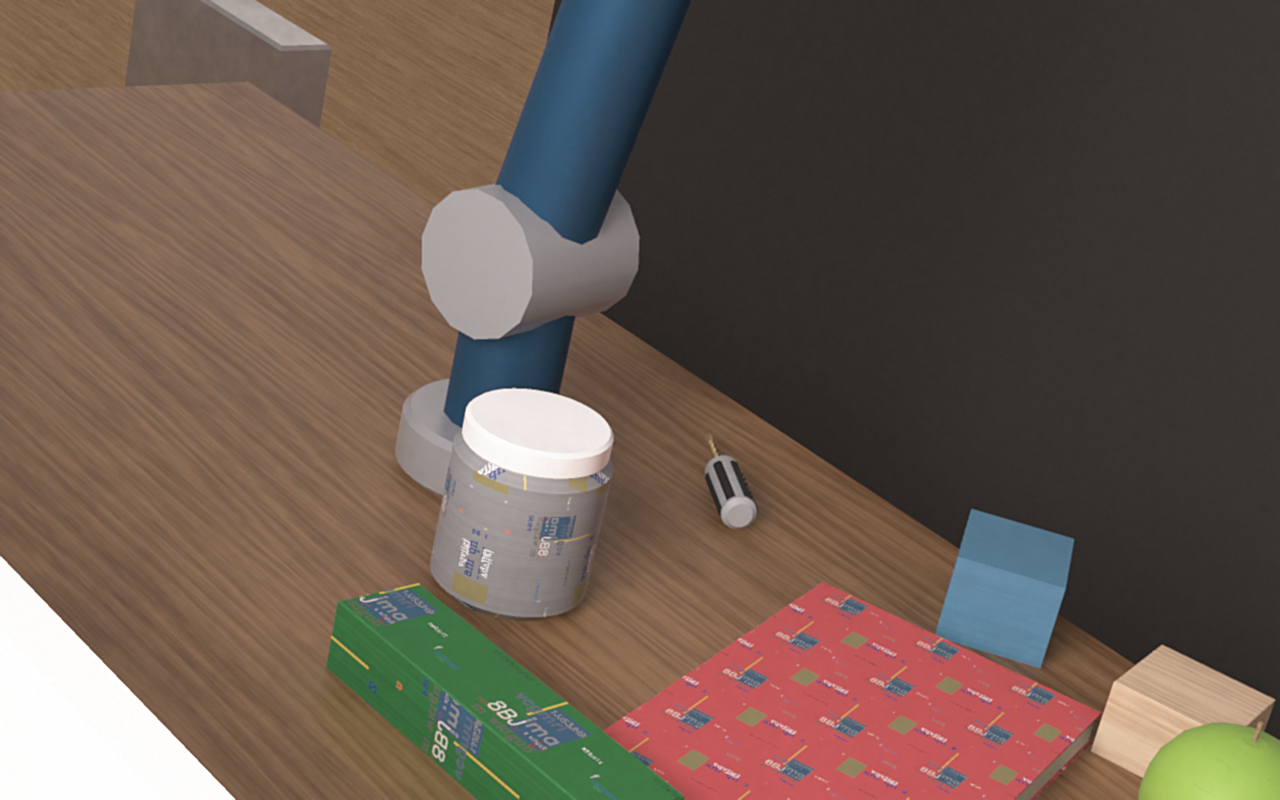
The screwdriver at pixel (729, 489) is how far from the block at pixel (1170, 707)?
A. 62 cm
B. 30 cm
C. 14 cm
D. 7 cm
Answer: B
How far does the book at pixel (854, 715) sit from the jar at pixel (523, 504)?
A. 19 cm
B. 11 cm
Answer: A
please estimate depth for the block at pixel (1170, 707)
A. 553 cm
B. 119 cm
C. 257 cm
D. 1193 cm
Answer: B
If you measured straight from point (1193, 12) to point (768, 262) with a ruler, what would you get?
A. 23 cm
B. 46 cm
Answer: B
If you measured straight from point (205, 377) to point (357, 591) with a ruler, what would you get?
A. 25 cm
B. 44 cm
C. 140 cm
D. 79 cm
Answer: A
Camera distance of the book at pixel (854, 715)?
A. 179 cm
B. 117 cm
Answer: B
